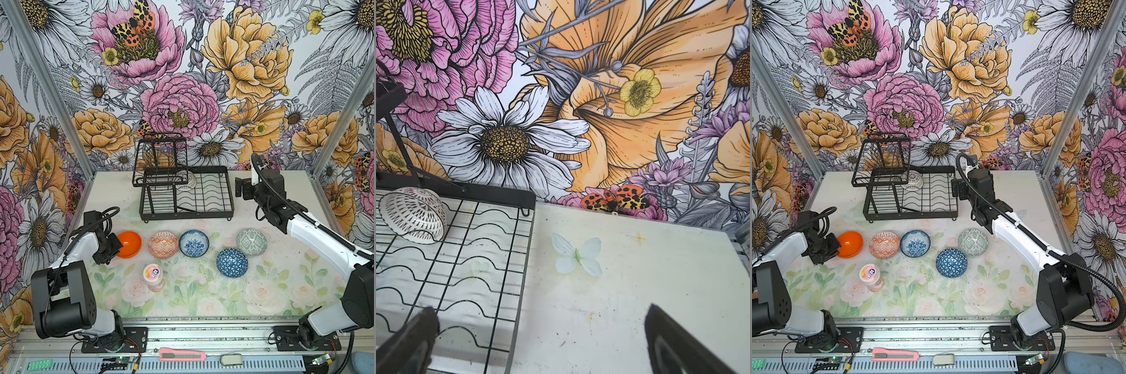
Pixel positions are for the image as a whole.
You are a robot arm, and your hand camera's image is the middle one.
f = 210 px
the white patterned bowl at pixel (414, 214) or the surface at (486, 31) nearer to camera
Tell me briefly.

The surface at (486, 31) is closest.

Is the surface at (552, 89) farther from the camera than the surface at (685, 347), or is it the other way around? Tell me briefly.

Probably the surface at (552, 89).

Need depth of the surface at (445, 198) from the camera. Tell me briefly.

Around 431 millimeters.

how far away is the surface at (698, 127) from the camera in this shot
Tell me briefly.

Estimated at 384 millimeters.

Depth estimate for the surface at (568, 70), please. Tell me briefly.

About 336 millimeters from the camera.

The surface at (382, 28) closer than 100 millimeters to the lens? (Y/N)

N.

